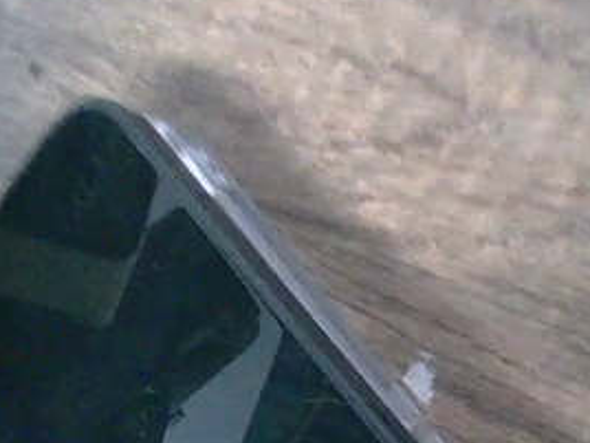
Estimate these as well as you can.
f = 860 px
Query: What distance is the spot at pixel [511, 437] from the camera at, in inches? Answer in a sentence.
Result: Relative to the camera, the spot at pixel [511, 437] sits at a depth of 4.7 inches.
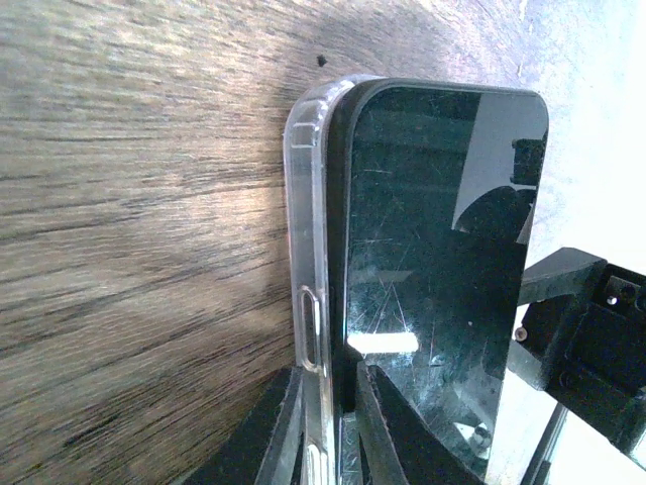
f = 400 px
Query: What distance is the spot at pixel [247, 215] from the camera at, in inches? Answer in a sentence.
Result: Relative to the camera, the spot at pixel [247, 215] sits at a depth of 3.1 inches.
